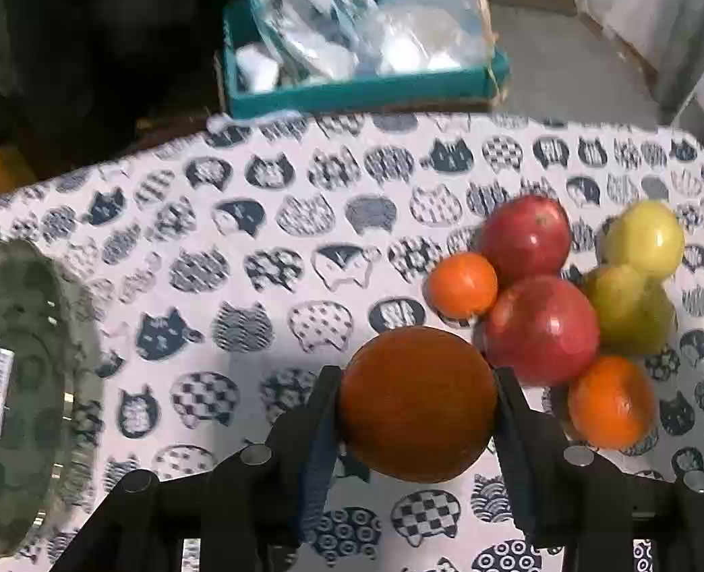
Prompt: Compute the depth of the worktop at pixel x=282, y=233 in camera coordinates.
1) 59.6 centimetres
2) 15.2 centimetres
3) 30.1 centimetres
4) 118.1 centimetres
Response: 3

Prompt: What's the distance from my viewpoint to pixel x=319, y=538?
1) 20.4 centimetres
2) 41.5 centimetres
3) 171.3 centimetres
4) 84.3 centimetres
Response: 1

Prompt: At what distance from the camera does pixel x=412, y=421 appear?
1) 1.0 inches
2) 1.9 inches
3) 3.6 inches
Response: 3

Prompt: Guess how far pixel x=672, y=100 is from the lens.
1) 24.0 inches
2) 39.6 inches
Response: 2

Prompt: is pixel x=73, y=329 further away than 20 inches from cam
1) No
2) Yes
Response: 1

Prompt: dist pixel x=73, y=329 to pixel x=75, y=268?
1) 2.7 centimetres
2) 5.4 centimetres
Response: 2

